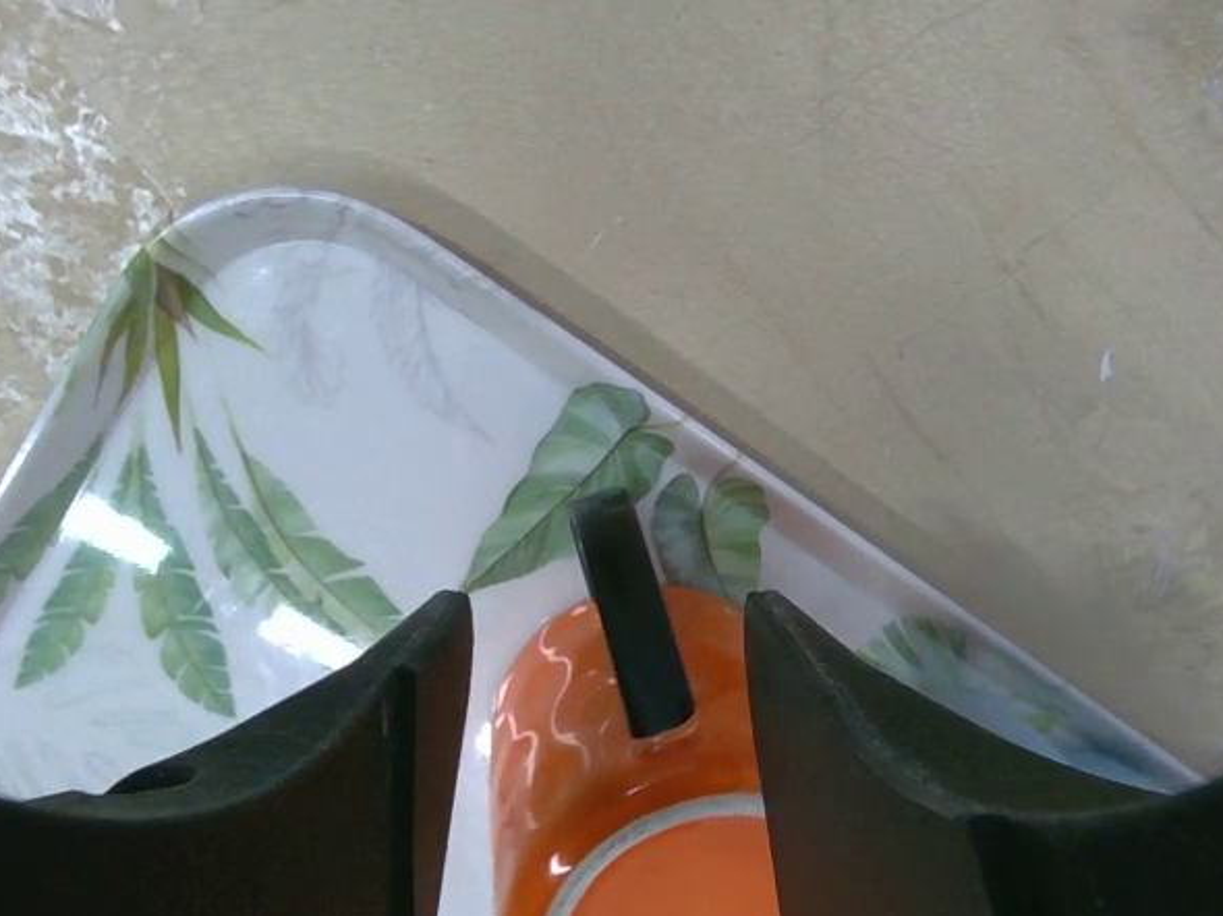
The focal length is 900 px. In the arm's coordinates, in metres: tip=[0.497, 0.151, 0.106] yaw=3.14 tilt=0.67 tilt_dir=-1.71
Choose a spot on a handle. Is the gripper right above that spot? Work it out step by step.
Handle: at (604, 517)
Spot straight below the gripper: (594, 560)
Offset right in the picture ≈ 0.003 m
Offset up in the picture ≈ 0.007 m
Picture right, in the arm's axes = (cos(yaw), sin(yaw)) = (cos(3.14), sin(3.14)) = (-1.000, 0.002)
Picture up, in the arm's axes = (-sin(yaw), cos(yaw)) = (-0.002, -1.000)
Move = offset right * picture right + offset up * picture up = 0.003 * (-1.000, 0.002) + 0.007 * (-0.002, -1.000) = (-0.003, -0.007) m
Target = tip + move = (0.497, 0.151) + (-0.003, -0.007) = (0.494, 0.144) m
Distance to move = sqrt((-0.003)^2 + (-0.007)^2) = 0.008 m
Lined up (within 0.02 m)? 0.008 < 0.02, so yes
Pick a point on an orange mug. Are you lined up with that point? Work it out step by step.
Orange mug: at (629, 817)
Spot straight below the gripper: (594, 560)
Offset right in the picture ≈ 0.003 m
Offset up in the picture ≈ -0.040 m
Picture right, in the arm's axes = (cos(yaw), sin(yaw)) = (cos(3.14), sin(3.14)) = (-1.000, 0.002)
Picture up, in the arm's axes = (-sin(yaw), cos(yaw)) = (-0.002, -1.000)
Move = offset right * picture right + offset up * picture up = 0.003 * (-1.000, 0.002) + (-0.040) * (-0.002, -1.000) = (-0.003, 0.040) m
Target = tip + move = (0.497, 0.151) + (-0.003, 0.040) = (0.494, 0.191) m
Distance to move = sqrt((-0.003)^2 + 0.040^2) = 0.040 m
Lined up (within 0.02 m)? 0.040 >= 0.02, so no
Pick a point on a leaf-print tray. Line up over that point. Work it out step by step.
Leaf-print tray: at (328, 430)
Spot straight below the gripper: (594, 560)
Offset right in the picture ≈ -0.060 m
Offset up in the picture ≈ 0.019 m
Picture right, in the arm's axes = (cos(yaw), sin(yaw)) = (cos(3.14), sin(3.14)) = (-1.000, 0.002)
Picture up, in the arm's axes = (-sin(yaw), cos(yaw)) = (-0.002, -1.000)
Move = offset right * picture right + offset up * picture up = -0.060 * (-1.000, 0.002) + 0.019 * (-0.002, -1.000) = (0.060, -0.019) m
Target = tip + move = (0.497, 0.151) + (0.060, -0.019) = (0.557, 0.132) m
Distance to move = sqrt(0.060^2 + (-0.019)^2) = 0.063 m
Lined up already (within 0.02 m)? 0.063 >= 0.02, so no
